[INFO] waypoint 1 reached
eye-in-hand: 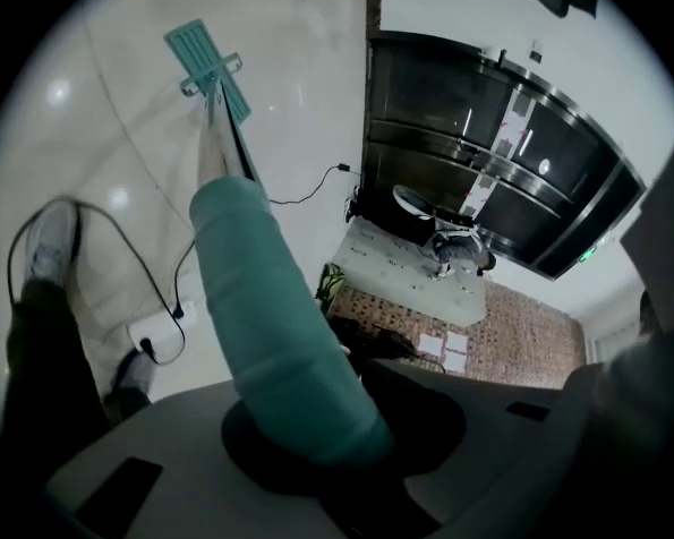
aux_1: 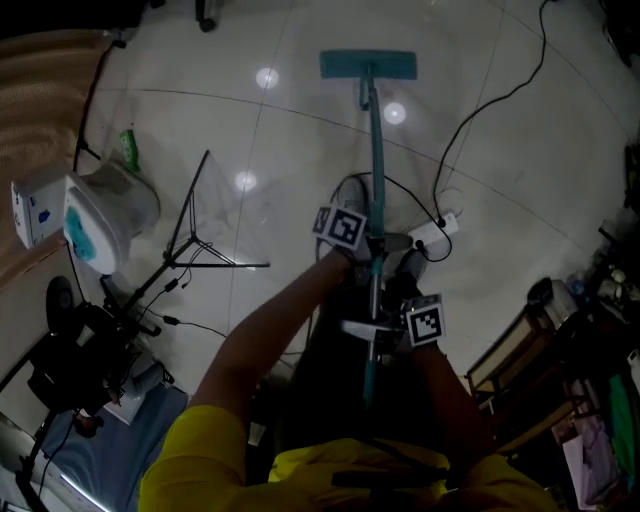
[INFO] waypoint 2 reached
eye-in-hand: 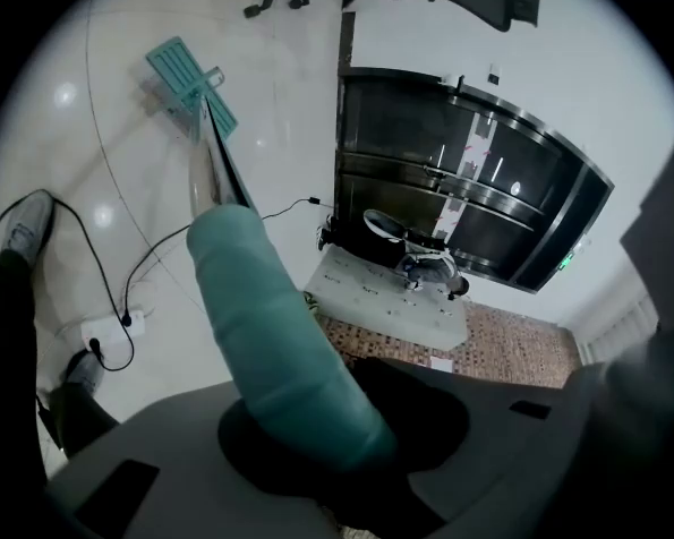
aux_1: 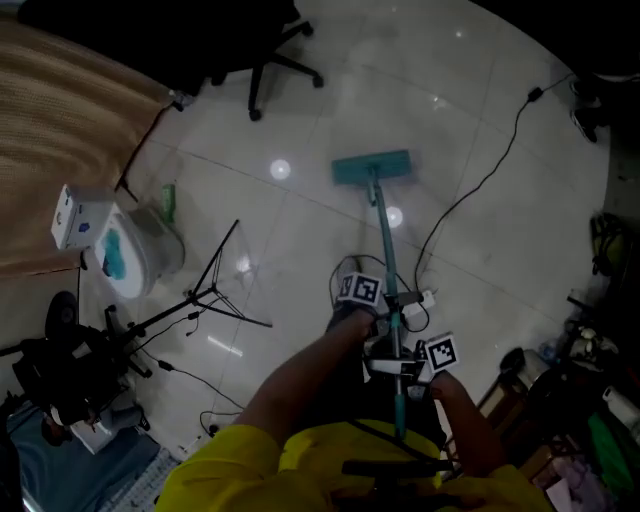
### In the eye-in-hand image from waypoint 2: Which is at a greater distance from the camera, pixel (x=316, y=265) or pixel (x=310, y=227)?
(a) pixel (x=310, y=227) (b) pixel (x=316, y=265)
(b)

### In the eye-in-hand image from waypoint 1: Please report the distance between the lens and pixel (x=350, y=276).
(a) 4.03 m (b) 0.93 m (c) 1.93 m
(c)

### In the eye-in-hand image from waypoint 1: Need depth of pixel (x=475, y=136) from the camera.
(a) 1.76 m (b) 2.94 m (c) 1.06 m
(c)

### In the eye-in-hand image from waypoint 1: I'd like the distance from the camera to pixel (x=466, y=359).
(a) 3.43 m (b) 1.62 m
(b)

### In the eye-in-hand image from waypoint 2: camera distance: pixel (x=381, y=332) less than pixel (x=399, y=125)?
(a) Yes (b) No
(b)

